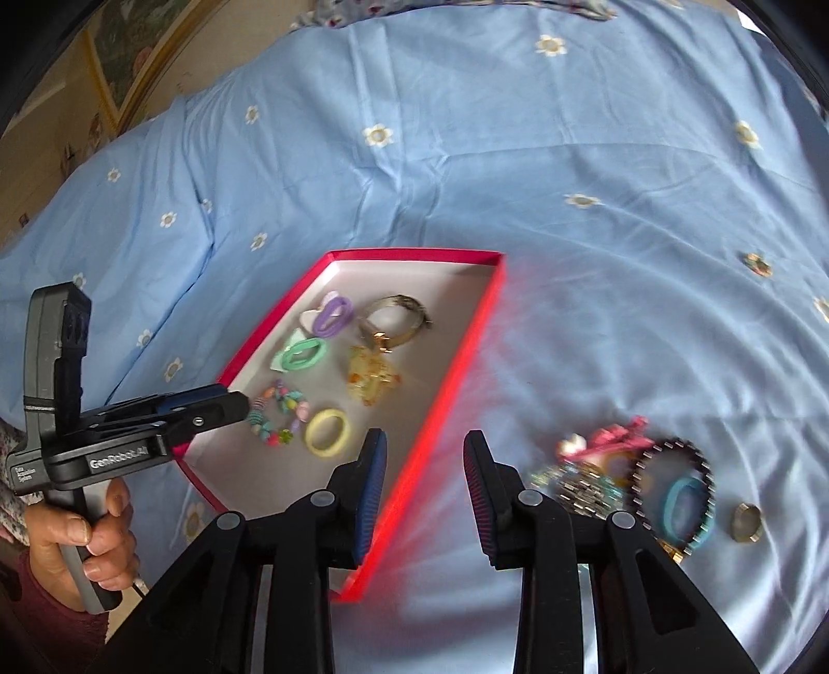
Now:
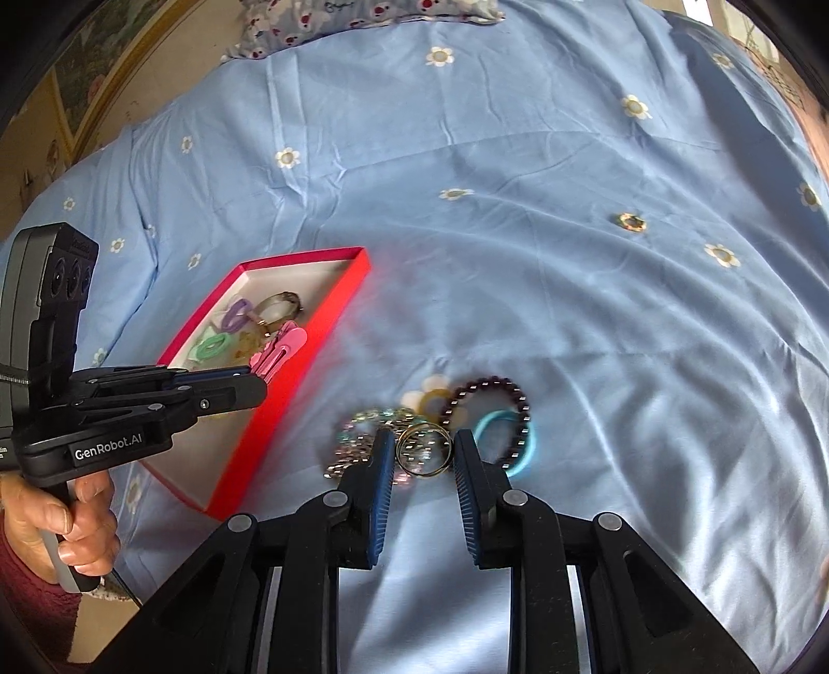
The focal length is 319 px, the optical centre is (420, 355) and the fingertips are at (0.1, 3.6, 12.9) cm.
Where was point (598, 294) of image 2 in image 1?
[755, 352]
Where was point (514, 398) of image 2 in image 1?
[696, 464]
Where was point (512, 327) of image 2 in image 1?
[687, 380]
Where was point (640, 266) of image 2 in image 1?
[779, 322]
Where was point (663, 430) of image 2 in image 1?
[798, 499]
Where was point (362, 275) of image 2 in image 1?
[502, 287]
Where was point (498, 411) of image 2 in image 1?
[684, 479]
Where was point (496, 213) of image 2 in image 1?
[639, 234]
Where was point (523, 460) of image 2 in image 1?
[706, 532]
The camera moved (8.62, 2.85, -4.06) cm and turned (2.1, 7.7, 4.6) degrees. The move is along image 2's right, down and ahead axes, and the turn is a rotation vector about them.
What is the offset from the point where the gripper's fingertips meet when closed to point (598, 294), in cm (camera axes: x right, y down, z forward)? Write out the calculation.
Match in image 1: (755, 352)
Lens distortion: too large to triangulate
Estimated depth ≈ 20.3 cm
Right of the camera ≈ 12.9 cm
Down from the camera ≈ -4.4 cm
Offset = (right, down, depth) - fingertips = (12.9, -4.4, 20.3) - (0.1, 3.6, 12.9) = (12.8, -8.0, 7.4) cm
Between the fingers? no
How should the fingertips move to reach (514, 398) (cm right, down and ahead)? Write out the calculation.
Match in image 1: (696, 464)
Lens distortion: too large to triangulate
Estimated depth ≈ 17.4 cm
Right of the camera ≈ 5.3 cm
Down from the camera ≈ 2.4 cm
Offset = (right, down, depth) - fingertips = (5.3, 2.4, 17.4) - (0.1, 3.6, 12.9) = (5.2, -1.2, 4.5) cm
Between the fingers? no
